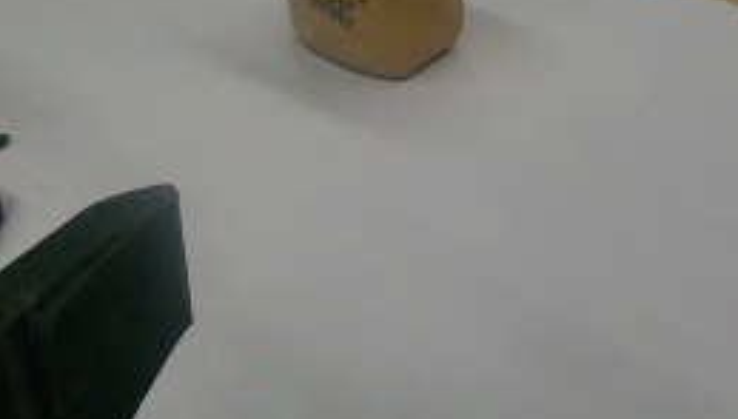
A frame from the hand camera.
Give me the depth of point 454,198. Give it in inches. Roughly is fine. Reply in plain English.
Roughly 9 inches from the viewpoint.

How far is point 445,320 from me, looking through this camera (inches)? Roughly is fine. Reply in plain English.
It's roughly 7 inches from the lens.

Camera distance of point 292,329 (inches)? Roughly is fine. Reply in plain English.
About 7 inches from the camera.

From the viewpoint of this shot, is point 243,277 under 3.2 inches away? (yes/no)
No.

